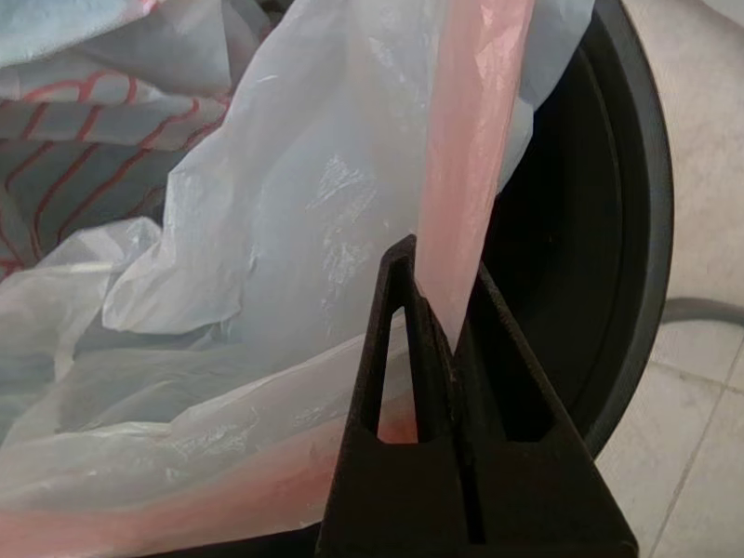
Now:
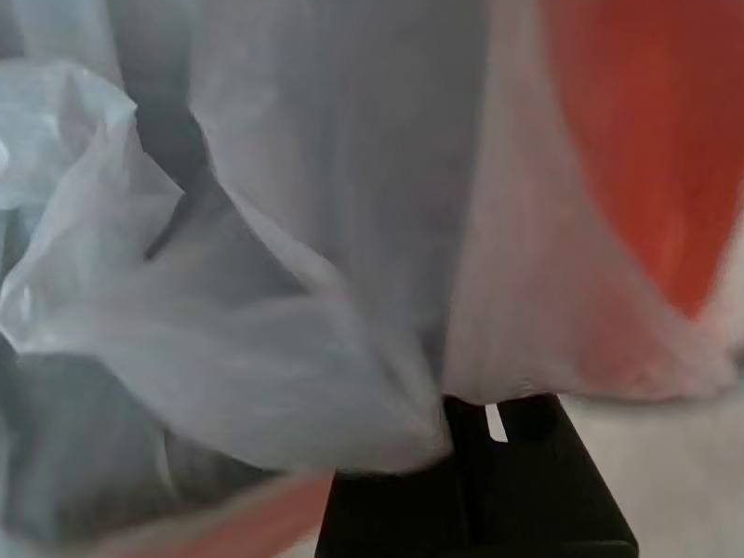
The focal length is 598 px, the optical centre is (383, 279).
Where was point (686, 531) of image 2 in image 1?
out of view
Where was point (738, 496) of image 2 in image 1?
out of view
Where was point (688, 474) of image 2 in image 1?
out of view
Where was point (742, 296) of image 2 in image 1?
out of view
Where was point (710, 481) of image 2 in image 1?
out of view
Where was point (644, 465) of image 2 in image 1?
out of view
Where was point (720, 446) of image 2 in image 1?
out of view
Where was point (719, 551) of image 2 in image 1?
out of view
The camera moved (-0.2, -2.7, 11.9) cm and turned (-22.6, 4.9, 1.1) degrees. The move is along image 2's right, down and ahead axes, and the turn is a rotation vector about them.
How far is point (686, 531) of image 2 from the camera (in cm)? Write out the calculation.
Same point in image 1: out of view, so can't triangulate
Depth by eye ≈ 56.4 cm
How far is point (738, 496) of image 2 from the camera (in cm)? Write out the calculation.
Same point in image 1: out of view, so can't triangulate
Depth by eye ≈ 54.1 cm
